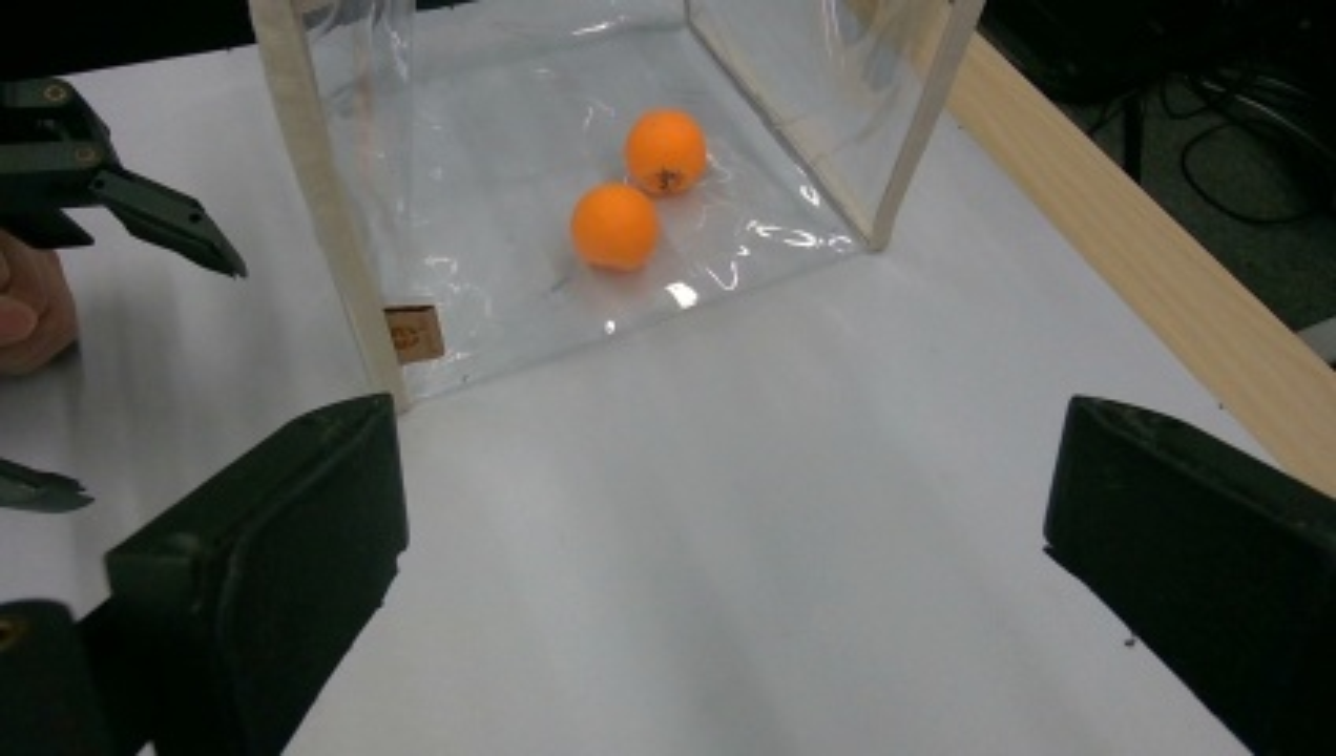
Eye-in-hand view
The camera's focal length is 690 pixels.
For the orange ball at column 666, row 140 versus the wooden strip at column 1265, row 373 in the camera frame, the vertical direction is up.
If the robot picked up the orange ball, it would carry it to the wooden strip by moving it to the right in the frame.
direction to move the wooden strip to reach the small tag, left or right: left
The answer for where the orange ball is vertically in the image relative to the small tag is up.
